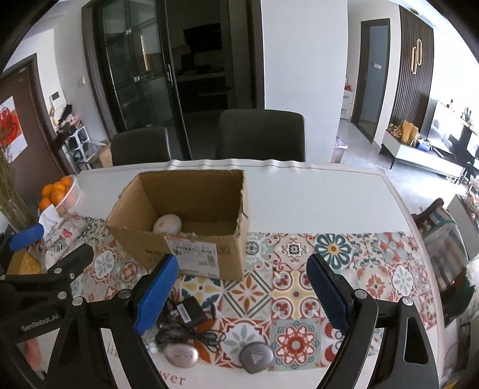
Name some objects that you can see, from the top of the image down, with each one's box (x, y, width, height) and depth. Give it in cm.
black chair: [216, 109, 89, 53]; 72.3 cm
black chair: [111, 127, 60, 39]; 68.4 cm
trash bin: [331, 137, 17, 26]; 162.8 cm
cardboard box: [98, 144, 15, 24]; 149.7 cm
cardboard box: [106, 170, 143, 111]; 39.3 cm
white round device: [153, 214, 29, 20]; 39.1 cm
black power adapter: [176, 296, 32, 32]; 26.7 cm
beige computer mouse: [163, 343, 36, 25]; 21.4 cm

